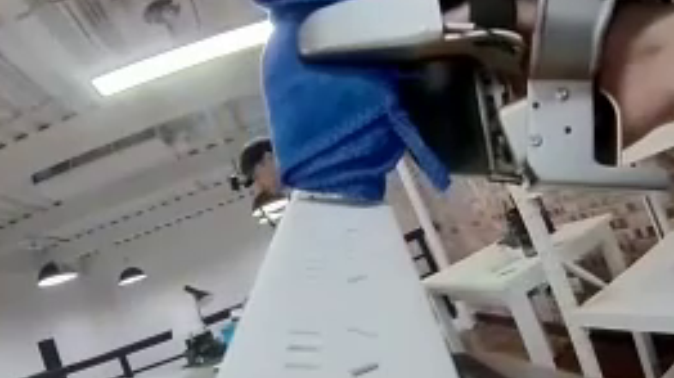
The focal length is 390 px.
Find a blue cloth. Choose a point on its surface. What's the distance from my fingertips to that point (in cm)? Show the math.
Where the fingertips would meet: at (344, 360), depth ≈ 11.0 cm
Blue cloth: at (343, 129), depth ≈ 17.5 cm
Ahead = object depth − fingertip depth = 17.5 − 11.0 = 6.5 cm
Right of the fingertips ≈ 0.4 cm
Down from the fingertips ≈ -7.7 cm
Total distance = √(ahead² + right² + down²) = √(6.5² + 0.4² + (-7.7)²) = 10.1 cm
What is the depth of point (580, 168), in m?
0.13
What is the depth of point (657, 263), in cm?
101.0
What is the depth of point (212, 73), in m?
3.02
